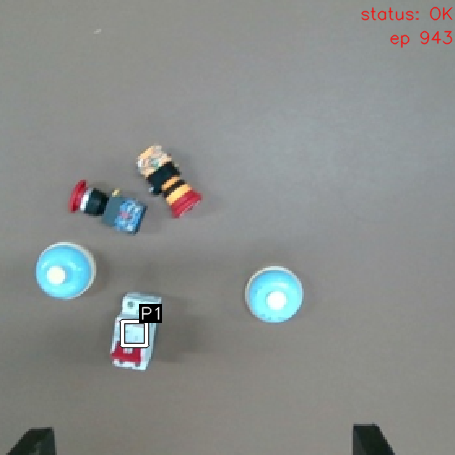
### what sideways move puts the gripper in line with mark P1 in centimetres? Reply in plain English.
Relative to the jaws, the side-to-side position of mark P1 is 9.2 centimetres to the left.

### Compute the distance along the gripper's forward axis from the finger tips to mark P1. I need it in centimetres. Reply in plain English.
Only counting the approach direction, mark P1 is forward of the fingertip plane by 35.1 centimetres.

